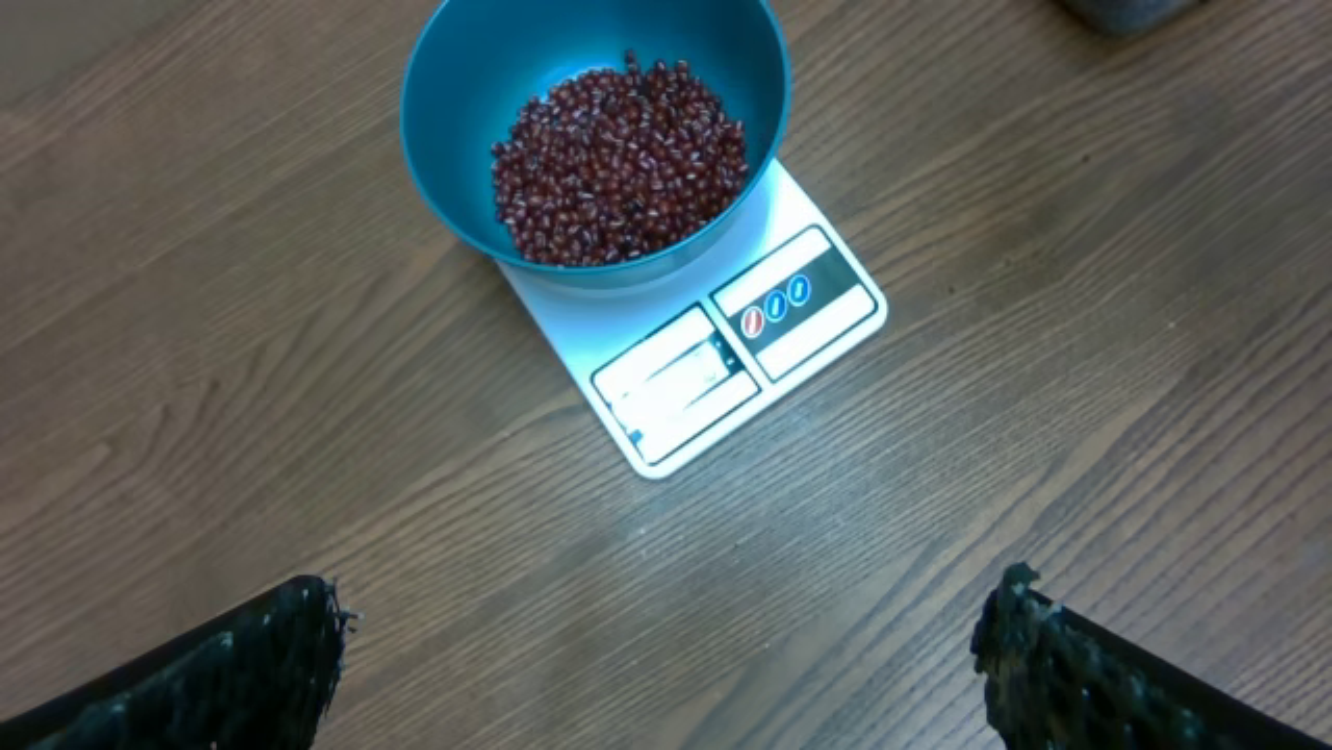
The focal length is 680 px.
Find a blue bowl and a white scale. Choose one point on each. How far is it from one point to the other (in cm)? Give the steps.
Blue bowl: at (502, 48), depth ≈ 33.4 cm
White scale: at (687, 346), depth ≈ 34.2 cm
Difference across the image ≈ 17.4 cm
Depth difference = 34.2 − 33.4 = 0.8 cm
Straight-line distance = √(difference across the image² + depth difference²) = √(17.4² + 0.8²) = 17.4 cm
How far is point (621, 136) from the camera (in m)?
0.334
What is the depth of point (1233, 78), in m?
0.370
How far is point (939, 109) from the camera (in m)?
0.382
